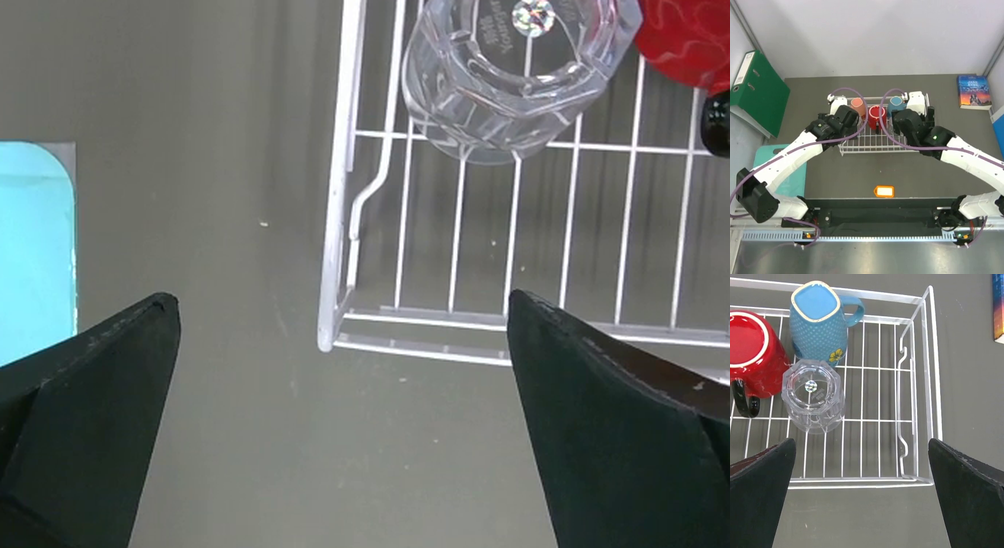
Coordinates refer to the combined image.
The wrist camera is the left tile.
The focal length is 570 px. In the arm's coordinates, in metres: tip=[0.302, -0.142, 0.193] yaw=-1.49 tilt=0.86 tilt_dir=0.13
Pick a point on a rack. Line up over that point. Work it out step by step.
Rack: at (337, 248)
Going straight down, the gripper lands at: (366, 262)
Error right in the image ≈ -0.004 m
Error up in the image ≈ 0.013 m
Image right, in the arm's axes = (cos(yaw), sin(yaw)) = (cos(-1.49), sin(-1.49)) = (0.081, -0.997)
Image up, in the arm's axes = (-sin(yaw), cos(yaw)) = (0.997, 0.081)
Move = error right × image right + error up × image up = -0.004 × (0.081, -0.997) + 0.013 × (0.997, 0.081) = (0.013, 0.005) m
Goal = tip + move = (0.302, -0.142) + (0.013, 0.005) = (0.315, -0.137) m
Distance to move = √(0.013² + 0.005²) = 0.014 m
Lined up before the move (within 0.02 m)? 0.014 < 0.02, so yes
